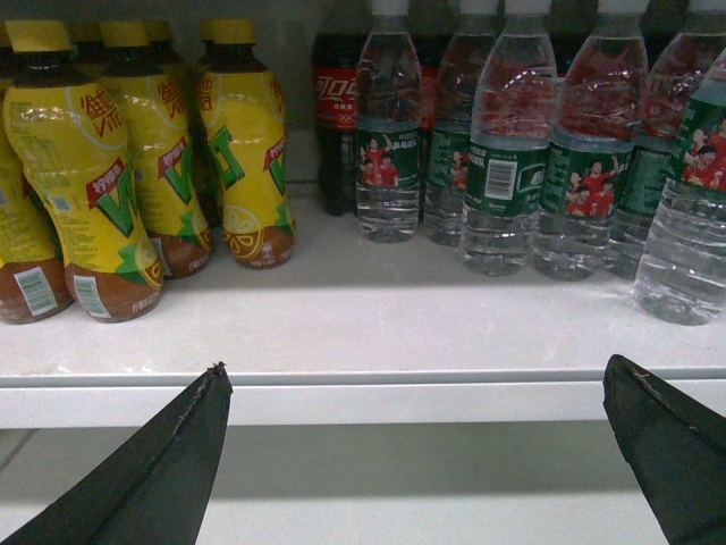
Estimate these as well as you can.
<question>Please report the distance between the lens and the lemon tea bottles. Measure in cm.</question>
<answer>29.5</answer>
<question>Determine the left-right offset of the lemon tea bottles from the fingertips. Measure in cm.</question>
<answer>left by 19.6</answer>
